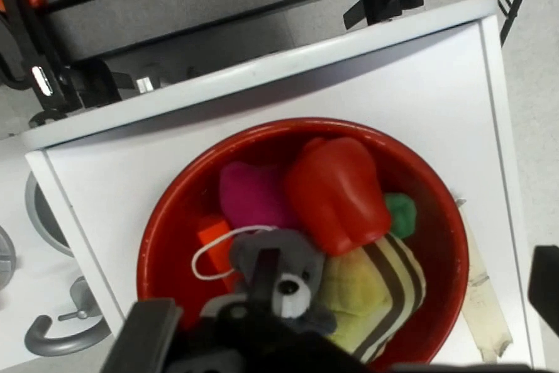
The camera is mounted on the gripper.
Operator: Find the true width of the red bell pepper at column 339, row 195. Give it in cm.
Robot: 3.8cm
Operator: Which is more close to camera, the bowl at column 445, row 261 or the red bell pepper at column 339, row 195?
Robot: the red bell pepper
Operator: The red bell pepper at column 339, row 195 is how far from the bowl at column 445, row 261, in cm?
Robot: 7.8cm
